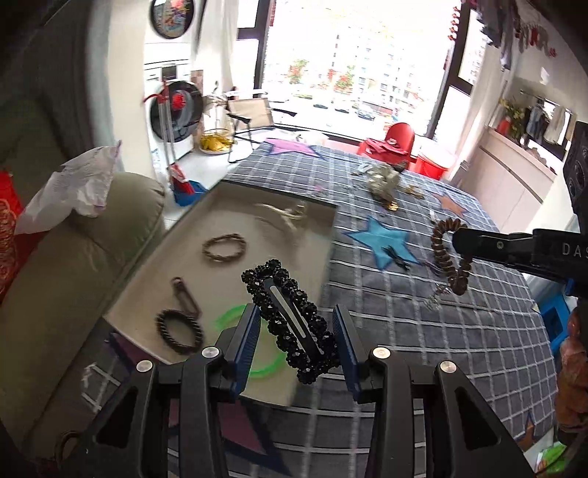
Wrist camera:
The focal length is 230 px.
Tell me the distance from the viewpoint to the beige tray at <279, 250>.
31.0 cm
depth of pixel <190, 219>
30.9 cm
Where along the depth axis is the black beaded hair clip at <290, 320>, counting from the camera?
12.1 cm
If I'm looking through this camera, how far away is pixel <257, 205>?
34.9 cm
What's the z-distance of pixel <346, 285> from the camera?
28.6 cm
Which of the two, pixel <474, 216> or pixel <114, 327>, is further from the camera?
Pixel <474, 216>
